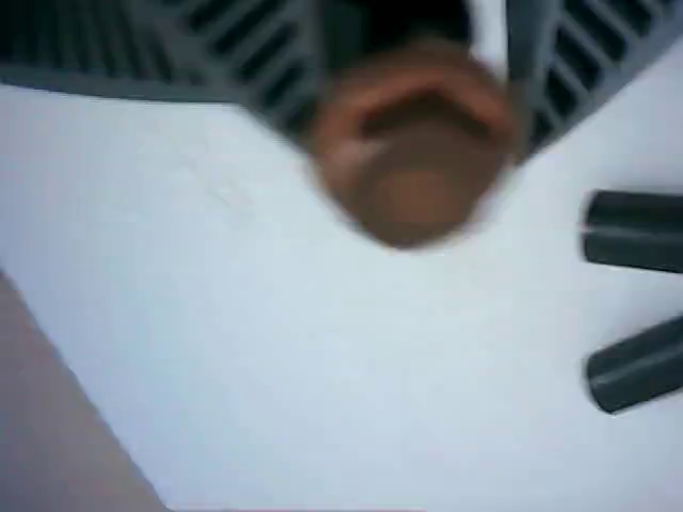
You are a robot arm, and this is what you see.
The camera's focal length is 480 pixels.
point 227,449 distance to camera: 20.7 centimetres
